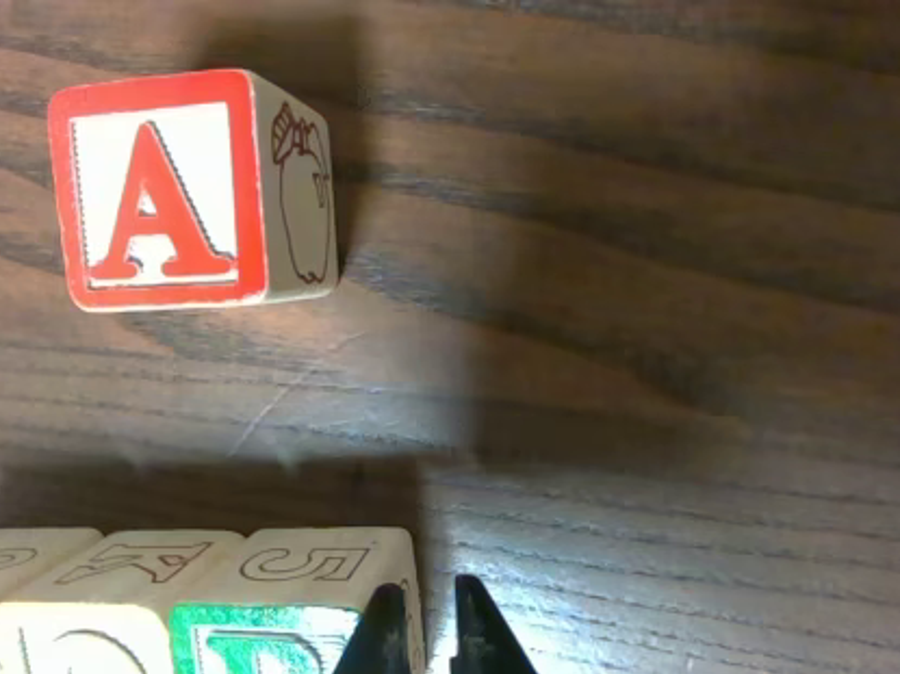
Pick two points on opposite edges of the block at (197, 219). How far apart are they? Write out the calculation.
True size ≈ 2.9 cm
Edges: (184, 73), (205, 306)
Size in the image = sqrt((205 - 184)^2 + (306 - 73)^2) = 234 px
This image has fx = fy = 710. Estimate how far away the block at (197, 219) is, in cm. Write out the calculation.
Depth = focal length * true size / size in the image = 710 * 2.9 / 234 = 8.8 cm
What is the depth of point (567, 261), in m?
0.110
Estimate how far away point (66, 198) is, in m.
0.093
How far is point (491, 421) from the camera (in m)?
0.117
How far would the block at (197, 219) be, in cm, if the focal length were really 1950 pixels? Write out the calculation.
Depth = focal length * true size / size in the image = 1950 * 2.9 / 234 = 24.2 cm
